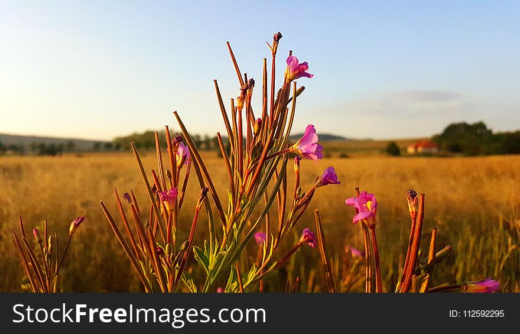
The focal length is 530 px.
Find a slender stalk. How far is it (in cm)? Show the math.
Position in the image: (202, 169)
Edges: (175, 111), (226, 224)
Apparent span = sqrt((226 - 175)^2 + (224 - 111)^2) = 124 px
True span ≈ 7.7 cm
Distance = focal length * true span / apparent span = 530 * 7.7 / 124 = 32.9 cm
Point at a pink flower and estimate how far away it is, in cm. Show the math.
Position in the image: (308, 145)
Edges: (306, 126), (310, 158)
Apparent span = sqrt((310 - 306)^2 + (158 - 126)^2) = 32 px
True span ≈ 1.9 cm
Distance = focal length * true span / apparent span = 530 * 1.9 / 32 = 31.5 cm
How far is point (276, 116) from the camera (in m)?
0.324
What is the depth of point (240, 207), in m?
0.326
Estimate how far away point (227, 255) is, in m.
0.327
